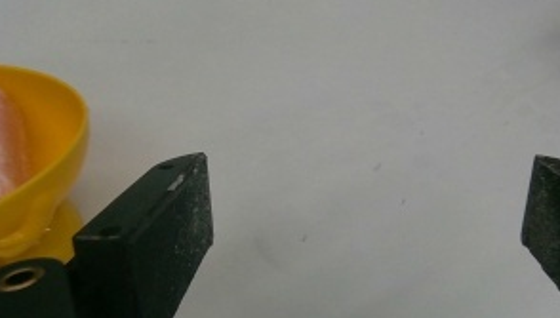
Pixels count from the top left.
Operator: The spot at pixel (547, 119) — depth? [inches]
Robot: 9.1 in
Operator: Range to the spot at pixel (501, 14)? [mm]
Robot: 292 mm
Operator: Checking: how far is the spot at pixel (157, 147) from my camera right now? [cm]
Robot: 20.8 cm
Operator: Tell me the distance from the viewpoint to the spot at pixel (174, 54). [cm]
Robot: 24.8 cm
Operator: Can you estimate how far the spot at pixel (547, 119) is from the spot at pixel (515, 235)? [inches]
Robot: 3.5 in
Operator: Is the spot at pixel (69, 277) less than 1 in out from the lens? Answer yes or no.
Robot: No
